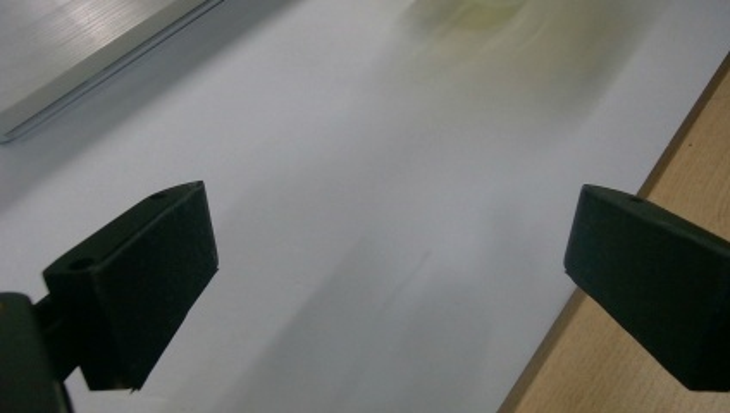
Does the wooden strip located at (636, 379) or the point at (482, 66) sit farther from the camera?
the point at (482, 66)

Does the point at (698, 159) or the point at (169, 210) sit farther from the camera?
the point at (698, 159)

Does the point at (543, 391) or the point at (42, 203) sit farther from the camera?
the point at (42, 203)

